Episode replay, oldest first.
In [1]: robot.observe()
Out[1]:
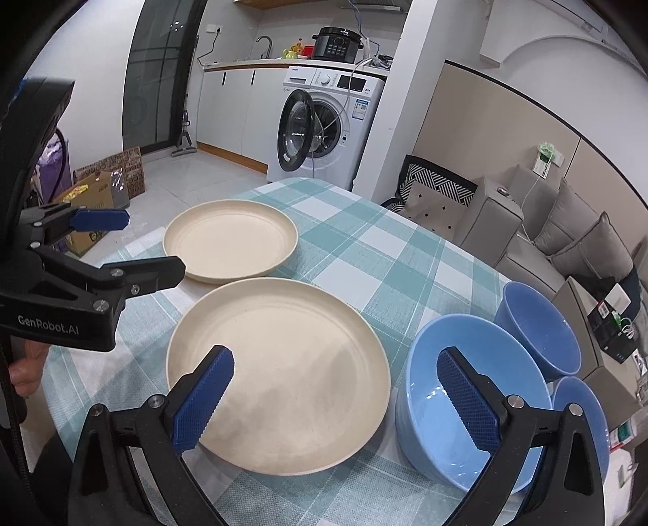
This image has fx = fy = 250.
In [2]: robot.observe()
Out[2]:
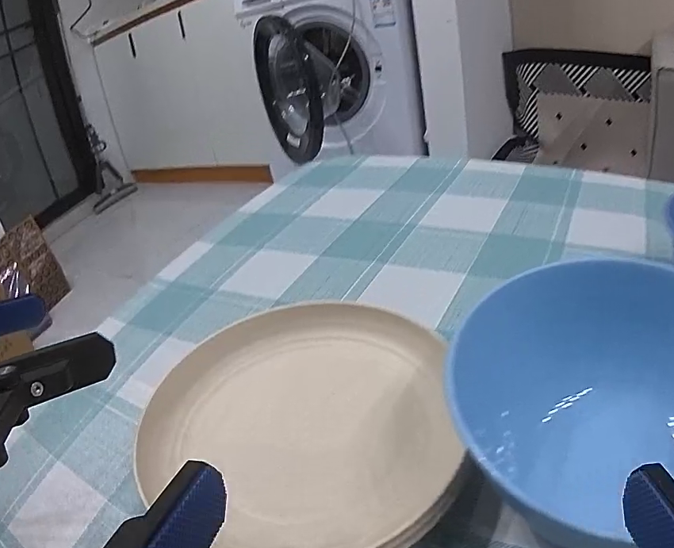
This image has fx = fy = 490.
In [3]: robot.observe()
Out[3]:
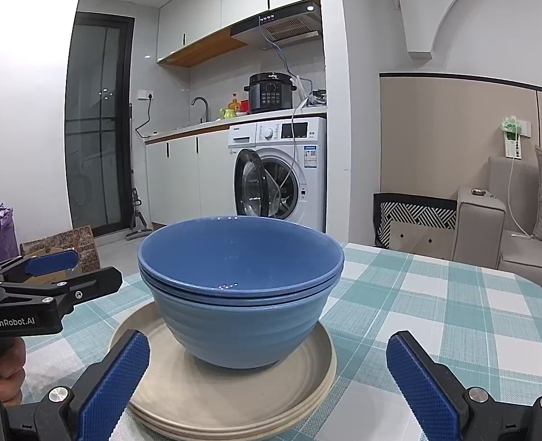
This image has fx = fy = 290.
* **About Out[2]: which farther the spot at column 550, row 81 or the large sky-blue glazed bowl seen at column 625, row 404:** spot at column 550, row 81
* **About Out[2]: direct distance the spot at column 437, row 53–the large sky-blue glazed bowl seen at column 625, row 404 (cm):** 124.7
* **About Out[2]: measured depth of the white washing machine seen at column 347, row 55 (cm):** 136.2
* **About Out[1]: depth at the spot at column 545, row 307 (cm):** 28.9
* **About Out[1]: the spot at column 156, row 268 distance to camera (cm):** 10.6
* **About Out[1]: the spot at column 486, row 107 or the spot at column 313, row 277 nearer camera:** spot at column 313, row 277
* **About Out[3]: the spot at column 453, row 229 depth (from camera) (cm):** 149.8
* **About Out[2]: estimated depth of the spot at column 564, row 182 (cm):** 52.0
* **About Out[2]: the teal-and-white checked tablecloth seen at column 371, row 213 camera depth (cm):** 54.1
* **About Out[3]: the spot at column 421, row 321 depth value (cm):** 31.1
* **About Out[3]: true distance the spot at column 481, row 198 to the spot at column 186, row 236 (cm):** 109.2
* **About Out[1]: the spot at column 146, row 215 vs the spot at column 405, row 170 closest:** spot at column 146, row 215
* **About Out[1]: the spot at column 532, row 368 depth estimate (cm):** 17.7
